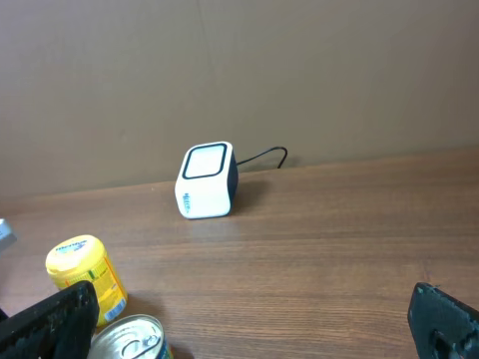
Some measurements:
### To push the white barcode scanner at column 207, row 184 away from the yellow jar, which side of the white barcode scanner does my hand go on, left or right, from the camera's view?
left

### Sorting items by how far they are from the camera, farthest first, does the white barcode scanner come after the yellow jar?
no

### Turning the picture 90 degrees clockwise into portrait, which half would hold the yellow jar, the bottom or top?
top

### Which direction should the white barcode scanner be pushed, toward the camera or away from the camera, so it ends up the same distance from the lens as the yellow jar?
toward the camera

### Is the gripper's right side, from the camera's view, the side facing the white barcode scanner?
no

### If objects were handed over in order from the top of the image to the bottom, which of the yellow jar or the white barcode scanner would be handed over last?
the yellow jar

